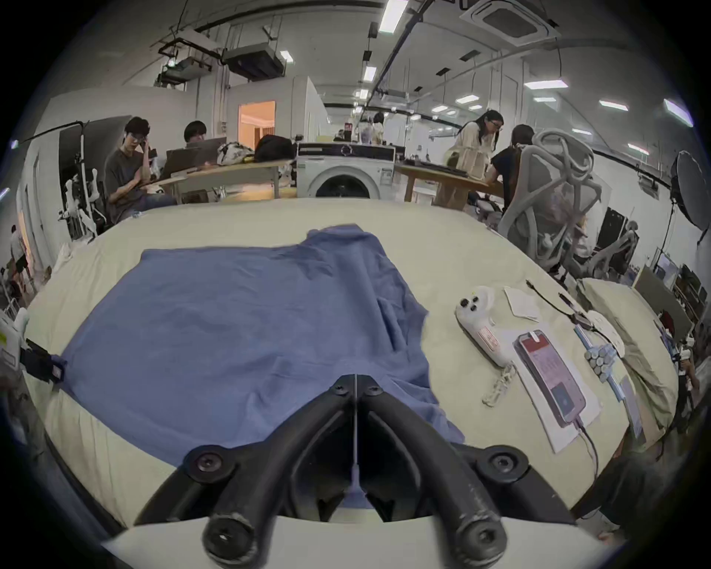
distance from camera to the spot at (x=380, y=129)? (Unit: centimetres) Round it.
Around 113 cm.
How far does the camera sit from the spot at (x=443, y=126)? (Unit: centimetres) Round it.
Around 556 cm.
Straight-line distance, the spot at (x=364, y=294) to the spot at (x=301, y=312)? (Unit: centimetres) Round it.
Around 9 cm.
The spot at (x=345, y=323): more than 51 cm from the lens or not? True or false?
False.
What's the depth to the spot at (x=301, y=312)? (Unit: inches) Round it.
Around 11 in.
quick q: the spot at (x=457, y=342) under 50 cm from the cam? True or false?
True.
